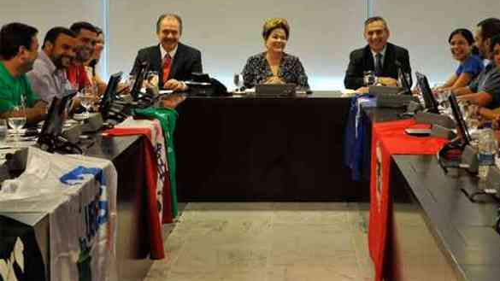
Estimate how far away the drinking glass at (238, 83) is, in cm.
625.4
